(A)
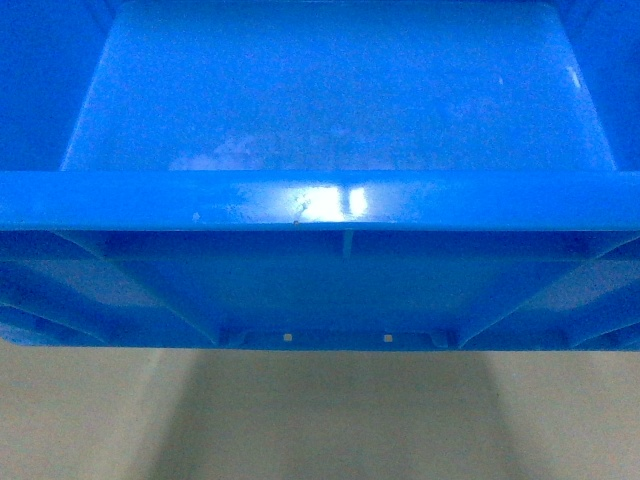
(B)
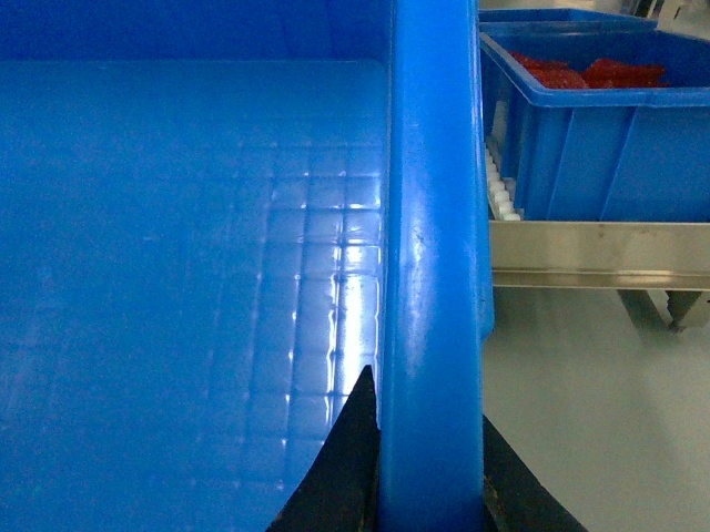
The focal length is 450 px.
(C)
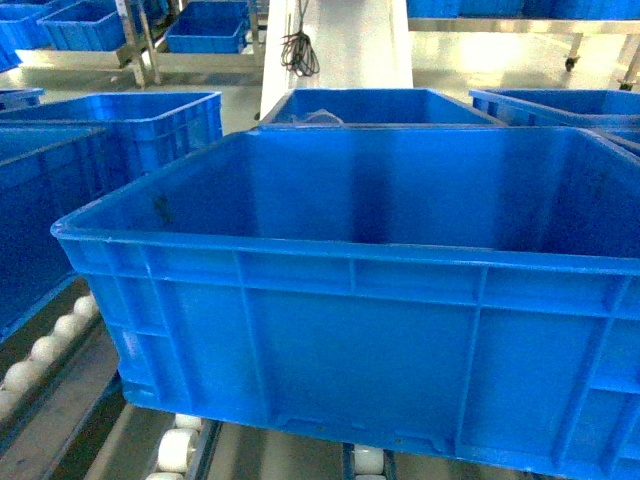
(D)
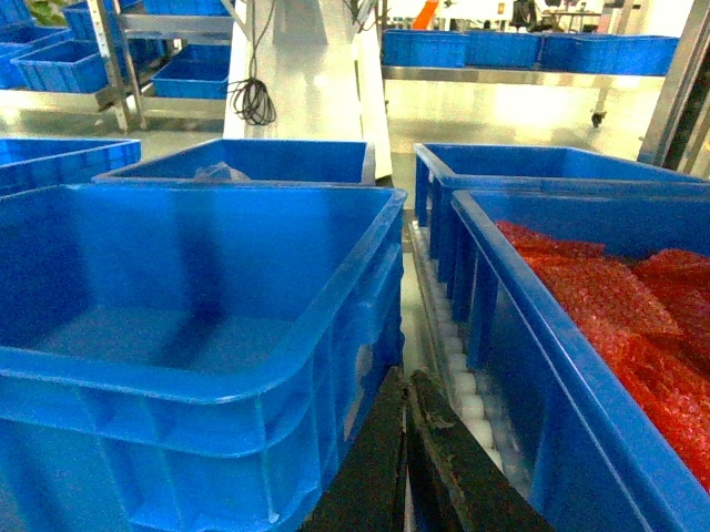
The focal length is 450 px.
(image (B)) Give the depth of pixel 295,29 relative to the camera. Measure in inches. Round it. 11
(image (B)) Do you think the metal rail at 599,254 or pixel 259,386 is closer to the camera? pixel 259,386
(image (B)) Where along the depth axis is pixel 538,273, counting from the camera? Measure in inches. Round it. 23
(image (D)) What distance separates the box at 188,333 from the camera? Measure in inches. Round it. 20
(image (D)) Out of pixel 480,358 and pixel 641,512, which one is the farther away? pixel 480,358
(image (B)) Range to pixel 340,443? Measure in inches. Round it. 3
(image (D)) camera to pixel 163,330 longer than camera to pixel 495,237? yep
